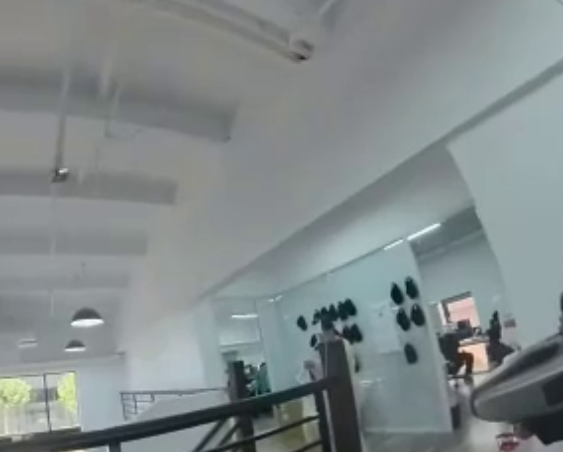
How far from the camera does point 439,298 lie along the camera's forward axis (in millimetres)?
6686

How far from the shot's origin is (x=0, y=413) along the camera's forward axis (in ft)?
11.030

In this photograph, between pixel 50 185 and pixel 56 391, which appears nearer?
pixel 50 185

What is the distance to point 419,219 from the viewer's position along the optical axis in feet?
10.753

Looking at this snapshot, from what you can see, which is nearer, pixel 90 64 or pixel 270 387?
pixel 90 64

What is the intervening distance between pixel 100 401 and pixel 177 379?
2.524 metres

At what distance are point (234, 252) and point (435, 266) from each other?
541.5 centimetres

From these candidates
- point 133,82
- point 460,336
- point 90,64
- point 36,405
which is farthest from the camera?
point 460,336

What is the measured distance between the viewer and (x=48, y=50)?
1873mm

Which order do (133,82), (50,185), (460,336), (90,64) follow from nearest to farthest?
(90,64)
(133,82)
(50,185)
(460,336)

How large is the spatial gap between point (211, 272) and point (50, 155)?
236.5 centimetres

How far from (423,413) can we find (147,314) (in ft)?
15.252

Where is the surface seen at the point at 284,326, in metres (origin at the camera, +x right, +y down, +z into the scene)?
(0.105, 1.738, 5.190)

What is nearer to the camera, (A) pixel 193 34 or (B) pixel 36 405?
(A) pixel 193 34

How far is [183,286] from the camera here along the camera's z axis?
3993mm

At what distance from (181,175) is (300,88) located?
83.19 inches

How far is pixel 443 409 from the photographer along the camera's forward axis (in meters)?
3.116

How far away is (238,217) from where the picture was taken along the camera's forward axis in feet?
10.404

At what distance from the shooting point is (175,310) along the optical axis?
432.1 centimetres

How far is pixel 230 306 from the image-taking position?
509.0cm

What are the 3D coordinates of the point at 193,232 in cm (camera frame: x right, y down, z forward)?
(-113.6, 6.4, 386.9)

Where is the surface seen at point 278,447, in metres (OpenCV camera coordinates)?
(0.143, 3.074, 3.583)

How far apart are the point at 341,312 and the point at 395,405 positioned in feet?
4.880
